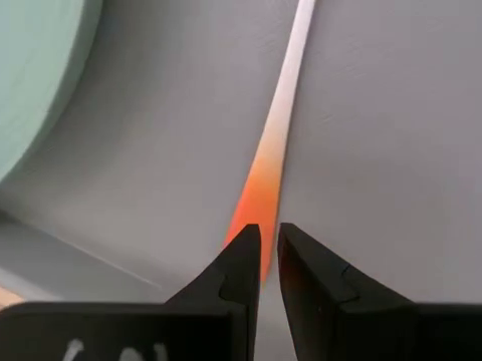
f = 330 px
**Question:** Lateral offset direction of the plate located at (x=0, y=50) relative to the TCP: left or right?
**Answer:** Hmm, left.

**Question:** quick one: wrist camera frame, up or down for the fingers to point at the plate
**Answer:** Up in the wrist-cam view.

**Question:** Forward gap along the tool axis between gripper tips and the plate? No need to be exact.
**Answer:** 5 cm forward.

